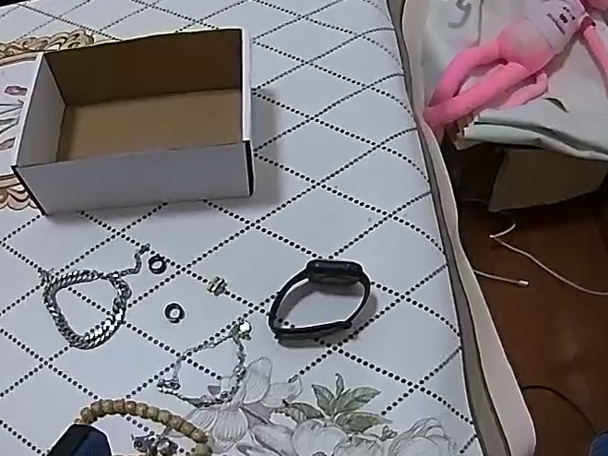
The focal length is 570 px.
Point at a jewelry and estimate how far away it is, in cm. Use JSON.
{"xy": [157, 454], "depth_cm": 35.4}
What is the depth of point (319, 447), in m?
0.370
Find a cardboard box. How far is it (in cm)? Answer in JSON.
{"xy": [141, 121], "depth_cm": 46.1}
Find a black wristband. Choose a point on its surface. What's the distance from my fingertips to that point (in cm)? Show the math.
Where the fingertips would meet: pixel (354, 424), depth ≈ 12.9 cm
Black wristband: pixel (336, 275), depth ≈ 39.9 cm
Ahead = object depth − fingertip depth = 39.9 − 12.9 = 27.0 cm
Right of the fingertips ≈ -1.0 cm
Down from the fingertips ≈ -3.1 cm
Distance = √(ahead² + right² + down²) = √(27.0² + (-1.0)² + (-3.1)²) = 27.2 cm
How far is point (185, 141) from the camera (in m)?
0.456
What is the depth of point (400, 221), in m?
0.445
